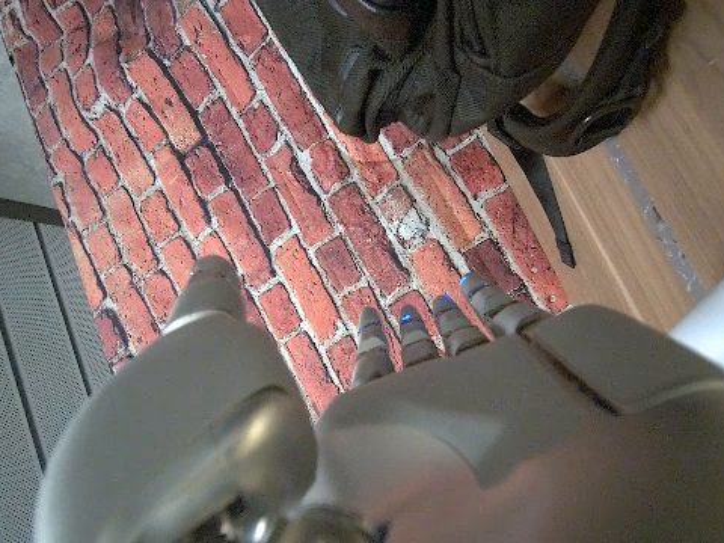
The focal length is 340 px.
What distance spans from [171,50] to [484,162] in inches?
24.25

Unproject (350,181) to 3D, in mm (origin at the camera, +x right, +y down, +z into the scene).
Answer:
(-18, -145, 596)

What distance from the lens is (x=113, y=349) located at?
2.278 ft

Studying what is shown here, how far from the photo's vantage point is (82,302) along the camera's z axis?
147.8 cm

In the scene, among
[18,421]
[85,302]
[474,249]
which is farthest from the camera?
[85,302]

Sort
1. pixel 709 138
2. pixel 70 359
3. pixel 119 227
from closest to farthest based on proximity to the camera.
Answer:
pixel 709 138 < pixel 119 227 < pixel 70 359

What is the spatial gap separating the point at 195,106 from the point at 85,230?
0.341 metres

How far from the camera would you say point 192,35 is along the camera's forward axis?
0.648m

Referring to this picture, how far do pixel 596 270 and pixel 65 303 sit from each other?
5.918 ft

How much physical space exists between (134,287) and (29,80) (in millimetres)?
522

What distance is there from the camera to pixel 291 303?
0.614 metres

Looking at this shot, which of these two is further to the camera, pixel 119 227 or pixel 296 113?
pixel 119 227

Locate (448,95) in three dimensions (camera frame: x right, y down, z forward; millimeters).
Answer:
(46, -85, 178)

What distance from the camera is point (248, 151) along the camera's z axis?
649 millimetres

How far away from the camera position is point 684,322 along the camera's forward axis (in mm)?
176

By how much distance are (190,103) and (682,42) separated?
28.84 inches

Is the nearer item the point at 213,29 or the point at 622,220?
the point at 622,220

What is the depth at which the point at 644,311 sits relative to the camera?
1.002 ft

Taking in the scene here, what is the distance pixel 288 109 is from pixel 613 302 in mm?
575

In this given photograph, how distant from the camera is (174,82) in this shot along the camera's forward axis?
0.673 metres

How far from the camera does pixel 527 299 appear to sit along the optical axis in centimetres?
50.8

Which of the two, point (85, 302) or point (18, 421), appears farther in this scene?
point (85, 302)

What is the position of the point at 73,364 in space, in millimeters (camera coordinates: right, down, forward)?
(-1111, 331, 1338)
